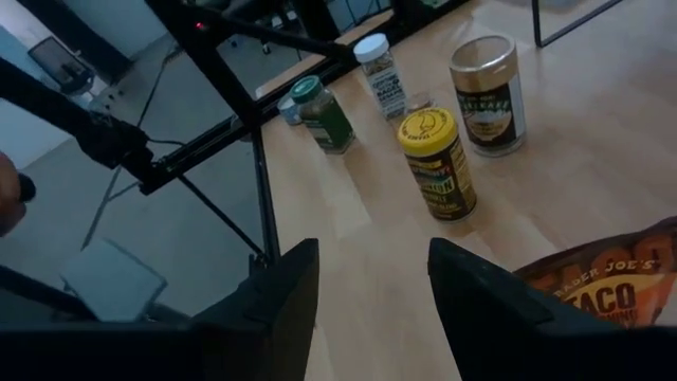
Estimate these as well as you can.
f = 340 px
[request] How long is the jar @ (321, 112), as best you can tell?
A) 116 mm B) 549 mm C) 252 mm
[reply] A
